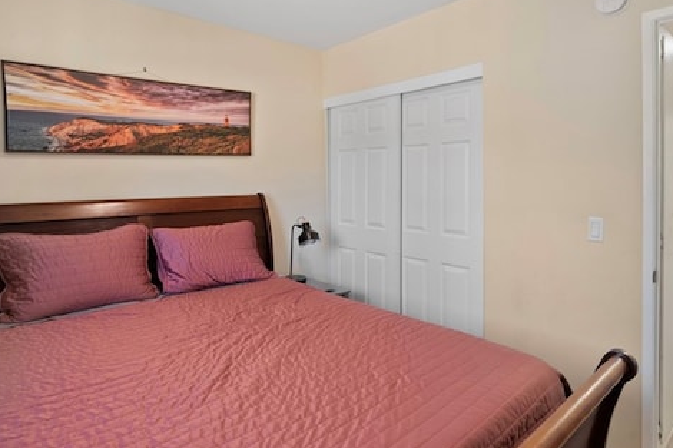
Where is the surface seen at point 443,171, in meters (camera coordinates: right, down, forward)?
(0.70, -0.35, 2.61)

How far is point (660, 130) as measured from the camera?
1691mm

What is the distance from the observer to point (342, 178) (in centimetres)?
338

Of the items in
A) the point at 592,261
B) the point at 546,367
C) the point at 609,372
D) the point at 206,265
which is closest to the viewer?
the point at 609,372

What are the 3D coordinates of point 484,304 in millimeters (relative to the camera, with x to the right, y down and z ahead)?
(882, 469, 2409)

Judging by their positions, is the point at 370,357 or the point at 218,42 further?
the point at 218,42

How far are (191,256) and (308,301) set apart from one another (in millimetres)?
747

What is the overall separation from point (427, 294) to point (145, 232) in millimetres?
1791

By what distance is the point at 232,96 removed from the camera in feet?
9.58

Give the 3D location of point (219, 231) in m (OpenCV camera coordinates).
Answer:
(-0.71, 0.04, 2.60)

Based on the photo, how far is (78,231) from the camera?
7.66ft

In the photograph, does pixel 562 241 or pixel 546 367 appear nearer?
pixel 546 367

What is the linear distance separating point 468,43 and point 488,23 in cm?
16

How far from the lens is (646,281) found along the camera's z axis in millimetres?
1757

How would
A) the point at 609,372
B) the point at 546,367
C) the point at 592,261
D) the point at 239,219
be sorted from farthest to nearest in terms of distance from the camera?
the point at 239,219 → the point at 592,261 → the point at 546,367 → the point at 609,372

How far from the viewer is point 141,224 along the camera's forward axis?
253 centimetres

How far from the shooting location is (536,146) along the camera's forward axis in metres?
2.09

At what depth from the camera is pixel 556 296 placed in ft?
6.82

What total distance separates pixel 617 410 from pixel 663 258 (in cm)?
75

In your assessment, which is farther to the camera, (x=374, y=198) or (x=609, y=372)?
(x=374, y=198)

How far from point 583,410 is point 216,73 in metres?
2.79

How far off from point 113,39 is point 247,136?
0.98m

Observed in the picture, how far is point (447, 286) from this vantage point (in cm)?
266
